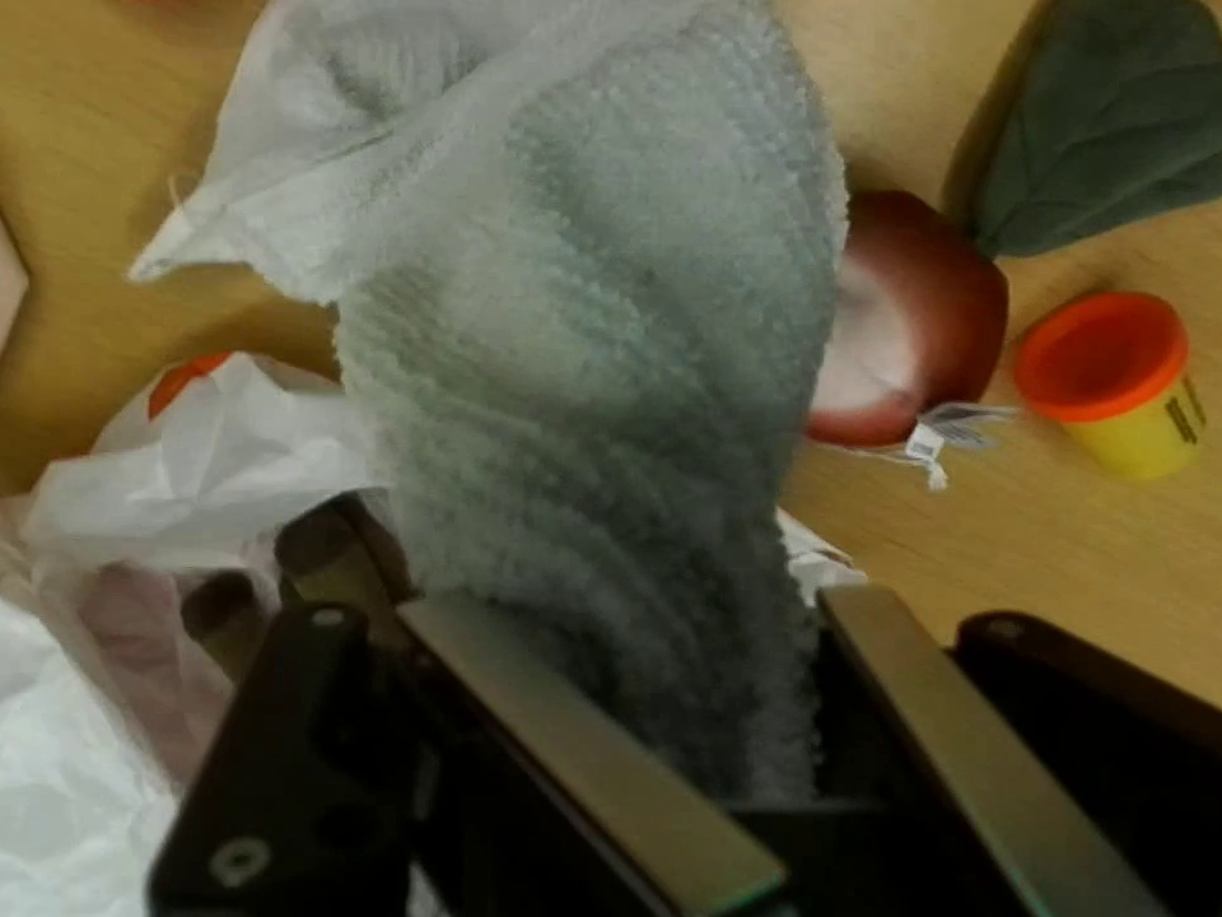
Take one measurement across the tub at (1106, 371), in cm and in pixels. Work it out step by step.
True size ≈ 6.4 cm
Edges: (1088, 294), (1124, 474)
Apparent size = √((1124 - 1088)² + (474 - 294)²) = 184 px
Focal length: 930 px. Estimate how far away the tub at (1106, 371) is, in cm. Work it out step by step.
Distance = focal length · true size / apparent size = 930 · 6.4 / 184 = 32.3 cm
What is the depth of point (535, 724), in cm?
9.8
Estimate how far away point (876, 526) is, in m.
0.390
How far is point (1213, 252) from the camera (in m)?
0.320
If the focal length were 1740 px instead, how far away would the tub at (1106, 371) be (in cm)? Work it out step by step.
Distance = focal length · true size / apparent size = 1740 · 6.4 / 184 = 60.5 cm
